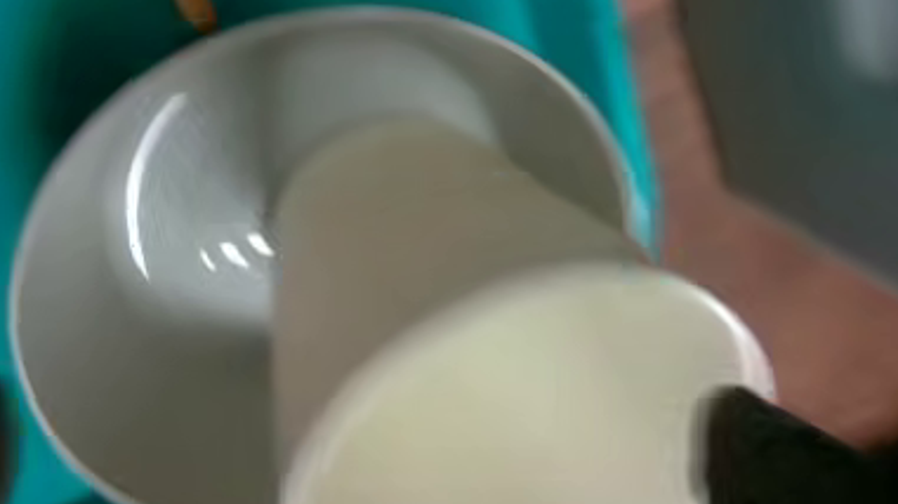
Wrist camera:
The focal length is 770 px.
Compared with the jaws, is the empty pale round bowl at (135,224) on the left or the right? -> Left
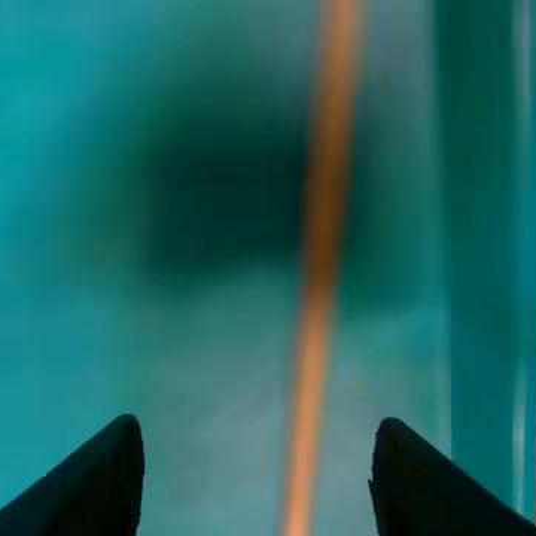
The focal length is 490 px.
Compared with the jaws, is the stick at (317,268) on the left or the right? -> Right
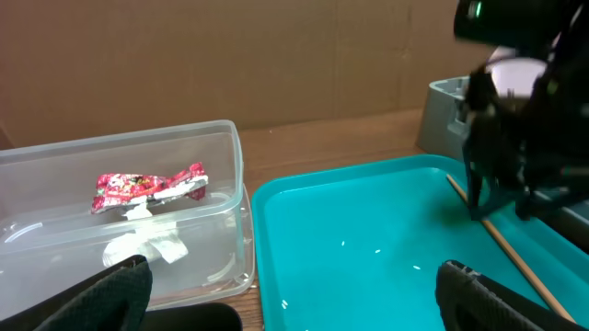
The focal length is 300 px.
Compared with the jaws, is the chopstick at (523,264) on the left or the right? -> Right
